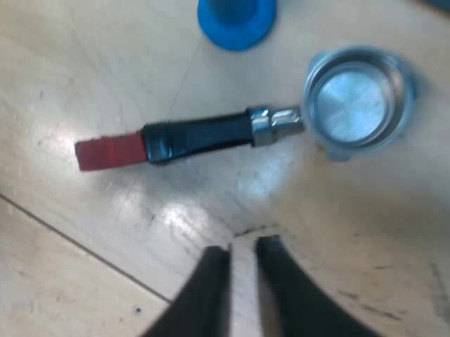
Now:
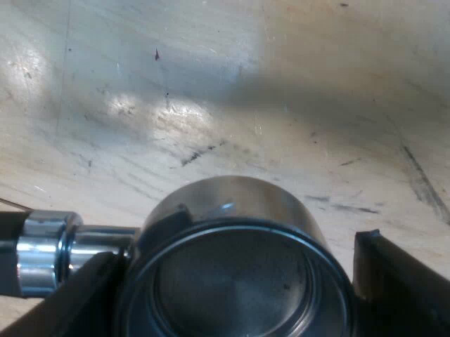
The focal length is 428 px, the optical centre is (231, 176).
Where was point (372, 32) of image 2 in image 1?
[417, 164]
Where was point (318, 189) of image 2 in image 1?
[349, 286]
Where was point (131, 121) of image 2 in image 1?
[200, 190]
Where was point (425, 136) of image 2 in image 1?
[449, 258]
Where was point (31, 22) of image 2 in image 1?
[143, 94]
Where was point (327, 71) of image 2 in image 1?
[375, 185]
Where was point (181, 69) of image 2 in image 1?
[255, 157]
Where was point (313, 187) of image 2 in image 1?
[346, 283]
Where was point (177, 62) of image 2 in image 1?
[253, 151]
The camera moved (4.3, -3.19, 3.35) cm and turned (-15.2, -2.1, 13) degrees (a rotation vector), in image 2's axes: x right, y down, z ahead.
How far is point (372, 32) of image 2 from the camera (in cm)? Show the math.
Match in image 1: (417, 164)
Lens distortion: small
With the camera's turn undone = (417, 164) rotated by (15.2, 2.1, -13) degrees = (426, -1)
Disparity in x = 426 - 372 = 54 px
Pixels from centre = 426 - 231 = 195 px
Depth = (focal length · move right - pixels from centre · move ahead) / disparity = (428 · 4.3 - 195 · 3.35) / 54 = (1840.4 - 653.25) / 54 = 1187.15 / 54 = 22.0 cm
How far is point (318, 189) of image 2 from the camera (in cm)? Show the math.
Match in image 1: (349, 286)
Lens distortion: small
With the camera's turn undone = (349, 286) rotated by (15.2, 2.1, -13) degrees = (372, 141)
Disparity in x = 372 - 318 = 54 px
Pixels from centre = 372 - 231 = 141 px
Depth = (focal length · move right - pixels from centre · move ahead) / disparity = (428 · 4.3 - 141 · 3.35) / 54 = (1840.4 - 472.35) / 54 = 1368.05 / 54 = 25.3 cm
